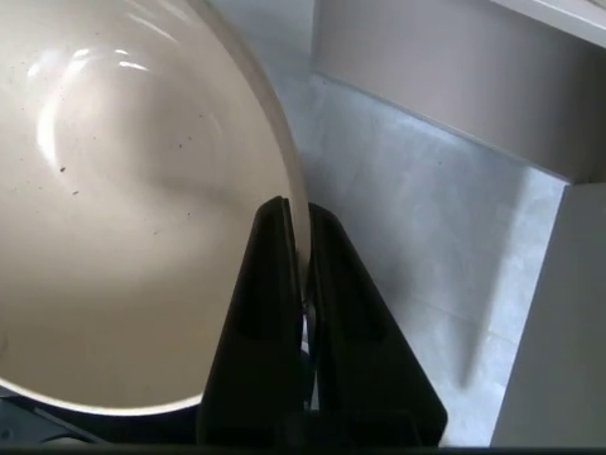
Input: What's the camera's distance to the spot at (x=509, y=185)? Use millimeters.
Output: 655 millimeters
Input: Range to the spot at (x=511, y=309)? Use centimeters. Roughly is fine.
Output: 69 centimeters
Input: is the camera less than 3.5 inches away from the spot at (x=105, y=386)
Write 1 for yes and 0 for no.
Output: 0
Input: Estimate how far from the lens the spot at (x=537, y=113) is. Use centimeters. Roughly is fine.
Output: 56 centimeters
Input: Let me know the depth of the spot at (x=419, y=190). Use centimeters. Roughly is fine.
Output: 67 centimeters
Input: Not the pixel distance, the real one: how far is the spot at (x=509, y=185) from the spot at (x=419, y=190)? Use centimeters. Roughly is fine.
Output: 13 centimeters
